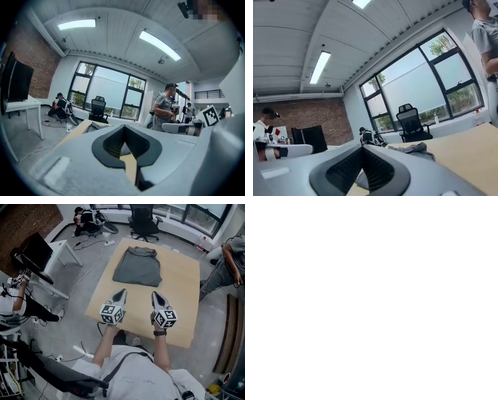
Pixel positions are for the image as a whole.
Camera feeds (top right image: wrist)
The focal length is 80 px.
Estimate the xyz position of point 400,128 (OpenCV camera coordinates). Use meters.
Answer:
(0.811, 0.969, 2.547)

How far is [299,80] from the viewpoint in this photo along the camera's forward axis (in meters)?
1.720

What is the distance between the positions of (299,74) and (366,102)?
98.81 inches

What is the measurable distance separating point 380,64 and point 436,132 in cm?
239.9

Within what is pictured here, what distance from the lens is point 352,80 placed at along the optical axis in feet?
10.404

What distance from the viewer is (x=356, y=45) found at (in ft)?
6.093

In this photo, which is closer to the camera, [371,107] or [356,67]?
[356,67]

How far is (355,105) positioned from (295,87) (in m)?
2.427

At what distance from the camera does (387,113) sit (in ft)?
9.081

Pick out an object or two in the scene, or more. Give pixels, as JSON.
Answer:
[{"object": "garment", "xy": [416, 147]}]

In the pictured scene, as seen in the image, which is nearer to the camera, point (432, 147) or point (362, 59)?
point (432, 147)

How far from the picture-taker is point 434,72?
1888 mm

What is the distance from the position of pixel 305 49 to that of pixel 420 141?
2.454 metres

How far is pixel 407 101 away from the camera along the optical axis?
2.400m

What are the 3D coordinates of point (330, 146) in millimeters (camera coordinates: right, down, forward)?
(-913, 1006, 1384)

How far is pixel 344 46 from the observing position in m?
1.743

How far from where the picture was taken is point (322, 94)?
9.025 ft

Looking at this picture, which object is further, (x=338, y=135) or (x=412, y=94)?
(x=338, y=135)
